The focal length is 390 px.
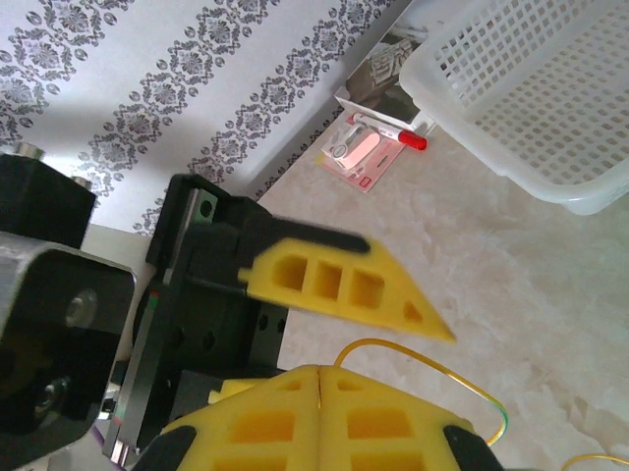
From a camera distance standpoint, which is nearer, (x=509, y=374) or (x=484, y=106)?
(x=509, y=374)

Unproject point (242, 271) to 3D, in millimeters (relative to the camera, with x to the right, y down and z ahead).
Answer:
(-22, 10, 119)

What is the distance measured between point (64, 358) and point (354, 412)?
69mm

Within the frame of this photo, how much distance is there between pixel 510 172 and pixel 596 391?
0.583 feet

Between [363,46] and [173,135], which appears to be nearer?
[173,135]

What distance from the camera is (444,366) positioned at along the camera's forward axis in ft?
1.18

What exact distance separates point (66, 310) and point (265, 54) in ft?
1.94

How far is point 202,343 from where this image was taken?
0.13m

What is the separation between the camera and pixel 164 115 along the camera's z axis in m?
0.58

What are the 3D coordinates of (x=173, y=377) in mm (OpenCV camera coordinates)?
(-45, 44, 122)

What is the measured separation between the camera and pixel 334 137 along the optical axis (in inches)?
22.88

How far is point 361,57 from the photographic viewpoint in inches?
26.15

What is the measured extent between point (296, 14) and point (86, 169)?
392 mm

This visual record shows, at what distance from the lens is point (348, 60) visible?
0.66 m

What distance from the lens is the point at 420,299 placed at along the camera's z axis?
0.362 ft

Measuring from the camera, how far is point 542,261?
13.86 inches

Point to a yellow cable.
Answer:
(423, 354)

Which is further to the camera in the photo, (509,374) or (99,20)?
(99,20)
